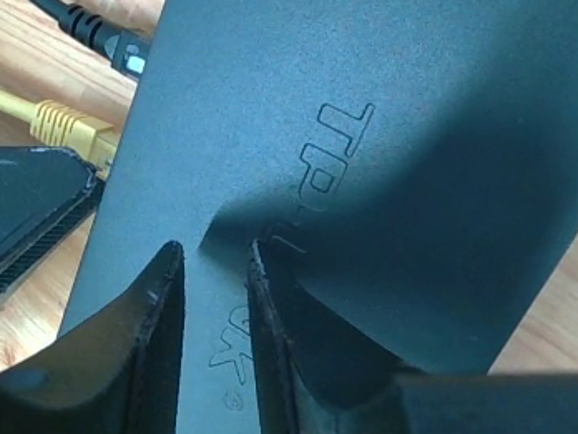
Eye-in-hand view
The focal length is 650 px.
Relative to my fingers, the yellow plug at pixel (60,127) is on my left.
From where the picture was taken, the yellow plug at pixel (60,127) is about 0.183 meters away.
